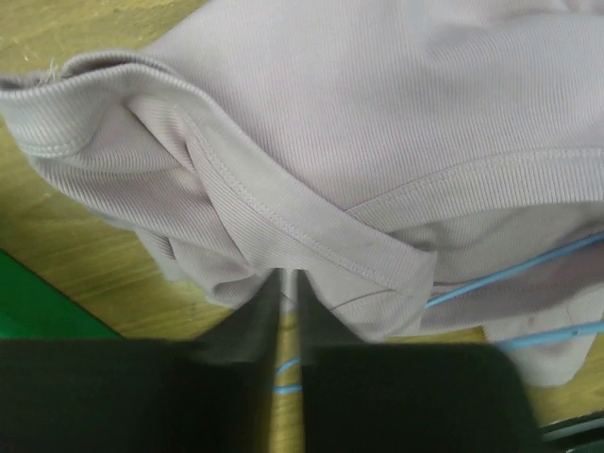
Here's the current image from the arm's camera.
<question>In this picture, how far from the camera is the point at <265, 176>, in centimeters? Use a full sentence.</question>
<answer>The z-distance from the camera to the point at <265, 176> is 15.9 cm.</answer>
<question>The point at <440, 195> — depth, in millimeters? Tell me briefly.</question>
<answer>The point at <440, 195> sits 170 mm from the camera.</answer>
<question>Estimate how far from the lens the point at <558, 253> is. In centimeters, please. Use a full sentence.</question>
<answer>In camera coordinates, the point at <558, 253> has a depth of 20.4 cm.</answer>
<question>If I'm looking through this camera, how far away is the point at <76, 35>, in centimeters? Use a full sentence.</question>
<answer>Relative to the camera, the point at <76, 35> sits at a depth of 18.1 cm.</answer>
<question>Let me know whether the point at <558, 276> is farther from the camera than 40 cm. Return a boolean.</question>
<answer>False</answer>
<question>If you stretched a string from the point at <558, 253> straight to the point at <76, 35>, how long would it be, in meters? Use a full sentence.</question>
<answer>The point at <76, 35> lies at a distance from the point at <558, 253> of about 0.278 m.</answer>
